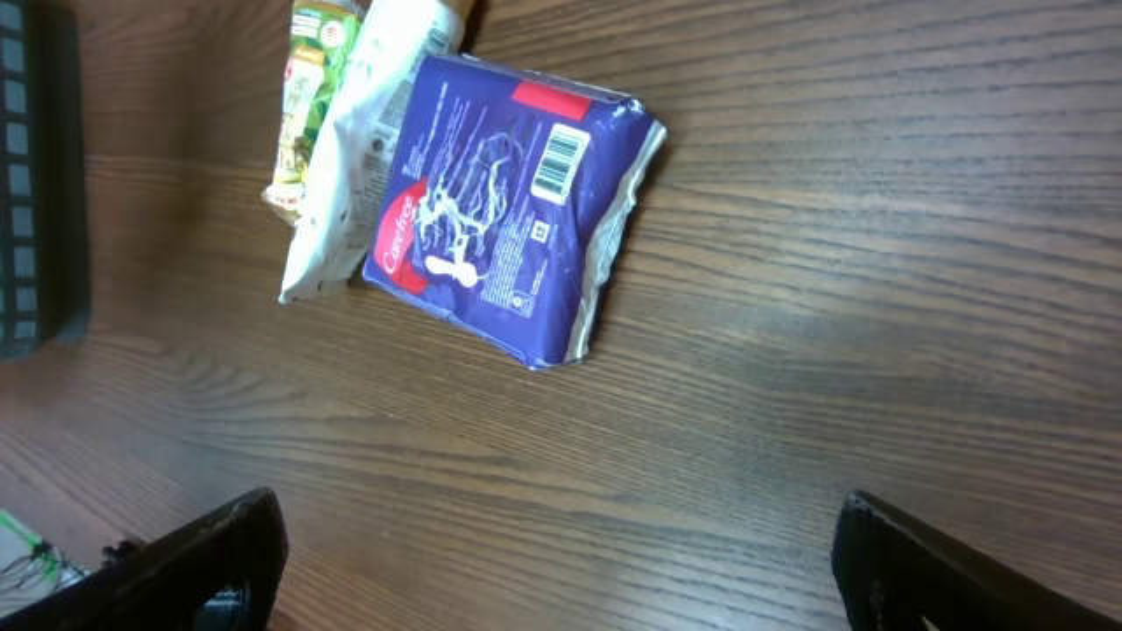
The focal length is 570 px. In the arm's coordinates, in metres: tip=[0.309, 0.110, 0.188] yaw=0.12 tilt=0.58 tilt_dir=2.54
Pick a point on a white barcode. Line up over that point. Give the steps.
White barcode: pixel (567, 142)
Spot straight below the gripper: (741, 365)
Offset right in the picture ~ -0.067 m
Offset up in the picture ~ 0.101 m
Picture right, in the arm's axes = (cos(yaw), sin(yaw)) = (cos(0.12), sin(0.12)) = (0.993, 0.120)
Picture up, in the arm's axes = (-sin(yaw), cos(yaw)) = (-0.120, 0.993)
Move = offset right * picture right + offset up * picture up = -0.067 * (0.993, 0.120) + 0.101 * (-0.120, 0.993) = (-0.079, 0.092) m
Target = tip + move = (0.309, 0.110) + (-0.079, 0.092) = (0.230, 0.202) m
Distance to move = sqrt((-0.079)**2 + 0.092**2) = 0.121 m
Lined up already (within 0.02 m)? 0.121 >= 0.02, so no
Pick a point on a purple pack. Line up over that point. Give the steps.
Purple pack: pixel (528, 146)
Spot straight below the gripper: (741, 365)
Offset right in the picture ~ -0.086 m
Offset up in the picture ~ 0.101 m
Picture right, in the arm's axes = (cos(yaw), sin(yaw)) = (cos(0.12), sin(0.12)) = (0.993, 0.120)
Picture up, in the arm's axes = (-sin(yaw), cos(yaw)) = (-0.120, 0.993)
Move = offset right * picture right + offset up * picture up = -0.086 * (0.993, 0.120) + 0.101 * (-0.120, 0.993) = (-0.098, 0.090) m
Target = tip + move = (0.309, 0.110) + (-0.098, 0.090) = (0.211, 0.200) m
Distance to move = sqrt((-0.098)**2 + 0.090**2) = 0.133 m
Lined up already (within 0.02 m)? 0.133 >= 0.02, so no
